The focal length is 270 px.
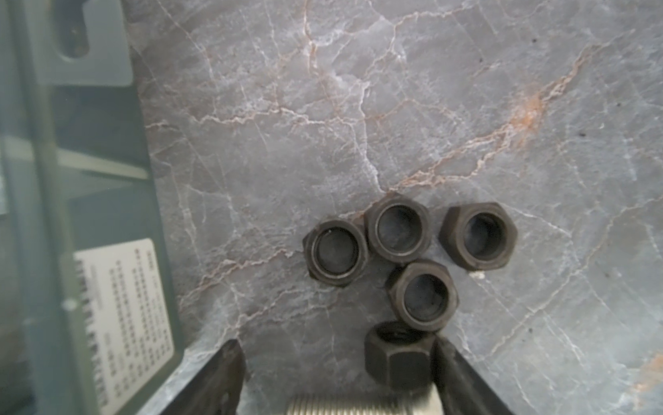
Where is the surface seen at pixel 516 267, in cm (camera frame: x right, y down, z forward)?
(6.8, 2.1, 10.0)

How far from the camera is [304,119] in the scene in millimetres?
100

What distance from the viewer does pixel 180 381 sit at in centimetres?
9.9

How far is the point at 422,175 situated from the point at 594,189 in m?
0.065

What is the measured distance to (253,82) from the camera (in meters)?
0.101

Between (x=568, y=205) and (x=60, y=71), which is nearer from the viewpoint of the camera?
(x=60, y=71)

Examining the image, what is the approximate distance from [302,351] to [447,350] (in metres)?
0.049

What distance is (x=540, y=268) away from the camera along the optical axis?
0.100m

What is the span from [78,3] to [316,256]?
3.28 inches

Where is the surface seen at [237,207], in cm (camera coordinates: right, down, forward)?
(-3.4, 0.0, 10.0)

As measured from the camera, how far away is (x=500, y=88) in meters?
0.100

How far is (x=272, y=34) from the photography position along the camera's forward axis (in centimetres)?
10.1

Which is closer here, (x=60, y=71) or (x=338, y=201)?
(x=60, y=71)

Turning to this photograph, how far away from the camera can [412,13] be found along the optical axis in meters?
0.101

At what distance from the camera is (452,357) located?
78 mm

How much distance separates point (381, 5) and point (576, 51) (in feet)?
0.249
